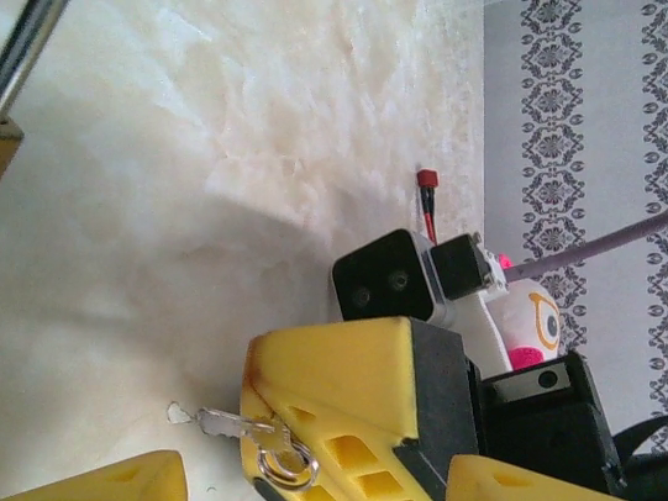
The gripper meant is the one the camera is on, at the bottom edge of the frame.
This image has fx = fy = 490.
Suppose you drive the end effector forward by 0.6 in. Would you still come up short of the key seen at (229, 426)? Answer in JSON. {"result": true}
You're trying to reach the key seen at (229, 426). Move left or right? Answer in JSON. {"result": "left"}
